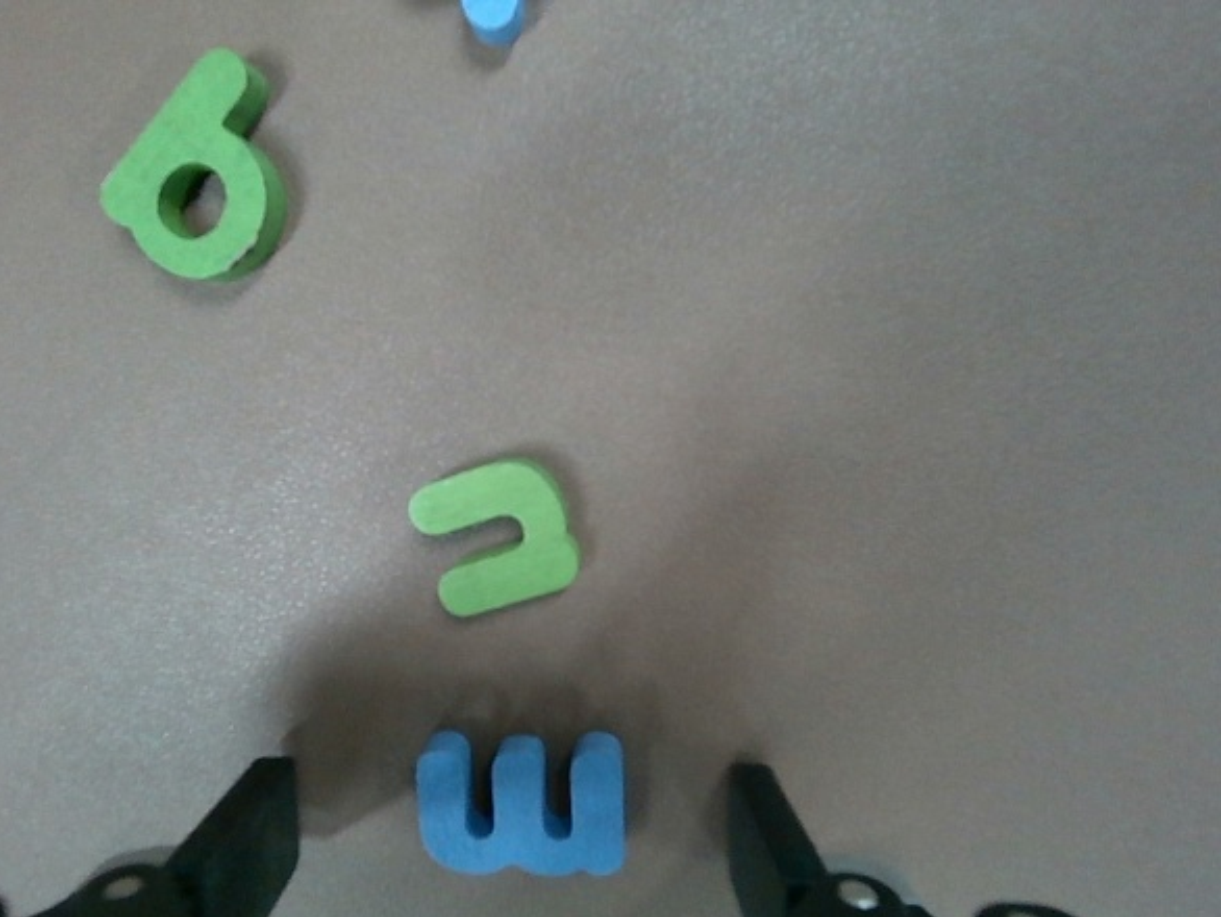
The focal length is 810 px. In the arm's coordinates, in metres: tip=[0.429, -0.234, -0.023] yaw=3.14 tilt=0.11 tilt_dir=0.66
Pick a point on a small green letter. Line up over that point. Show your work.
Small green letter: pixel (194, 140)
Where the gripper would land: (510, 814)
Error right in the picture ≈ -0.042 m
Error up in the picture ≈ 0.125 m
Picture right, in the arm's axes = (cos(yaw), sin(yaw)) = (cos(3.14), sin(3.14)) = (-1.000, 0.002)
Picture up, in the arm's axes = (-sin(yaw), cos(yaw)) = (-0.002, -1.000)
Move = error right × picture right + error up × picture up = -0.042 × (-1.000, 0.002) + 0.125 × (-0.002, -1.000) = (0.042, -0.125) m
New position = tip + move = (0.429, -0.234) + (0.042, -0.125) = (0.471, -0.359) m
Distance to move = √(0.042² + (-0.125)²) = 0.132 m
Already lined up (within 0.02 m)? 0.132 ≥ 0.02, so no
